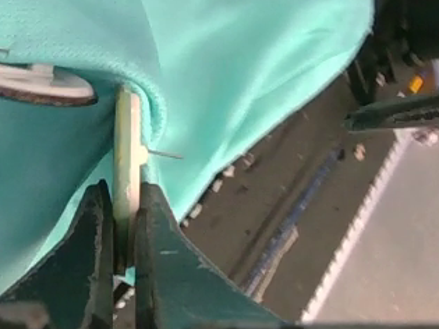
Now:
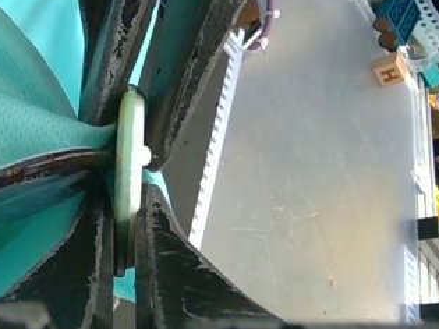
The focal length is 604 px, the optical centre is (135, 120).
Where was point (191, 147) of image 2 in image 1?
[339, 214]
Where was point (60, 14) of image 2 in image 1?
[275, 47]
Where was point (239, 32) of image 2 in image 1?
[412, 121]
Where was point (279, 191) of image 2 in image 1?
[400, 291]
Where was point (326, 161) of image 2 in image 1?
out of view
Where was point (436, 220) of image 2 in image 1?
out of view
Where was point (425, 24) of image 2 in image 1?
out of view
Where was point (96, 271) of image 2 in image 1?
on the gripper
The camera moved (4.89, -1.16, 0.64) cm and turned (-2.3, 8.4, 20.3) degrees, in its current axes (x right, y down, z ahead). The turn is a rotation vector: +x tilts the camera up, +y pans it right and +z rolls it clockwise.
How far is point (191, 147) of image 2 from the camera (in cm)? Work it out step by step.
Same point in image 1: (339, 214)
Lens distortion: small
Without the rotation = (339, 214) rotated by (2.3, -8.4, -20.3) degrees = (260, 128)
Disparity in x = 260 - 191 = 69 px
Pixels from centre = 260 - 135 = 125 px
Depth = (focal length * move right - pixels from centre * move ahead) / disparity = (604 * 4.89 - 125 * 0.64) / 69 = (2953.56 - 80) / 69 = 2873.56 / 69 = 41.6 cm
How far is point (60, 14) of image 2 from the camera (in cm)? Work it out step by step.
Same point in image 1: (275, 47)
Lens distortion: small
Without the rotation = (275, 47) rotated by (2.3, -8.4, -20.3) degrees = (149, -4)
Disparity in x = 149 - 60 = 89 px
Pixels from centre = 149 - 135 = 14 px
Depth = (focal length * move right - pixels from centre * move ahead) / disparity = (604 * 4.89 - 14 * 0.64) / 89 = (2953.56 - 8.96) / 89 = 2944.6 / 89 = 33.1 cm
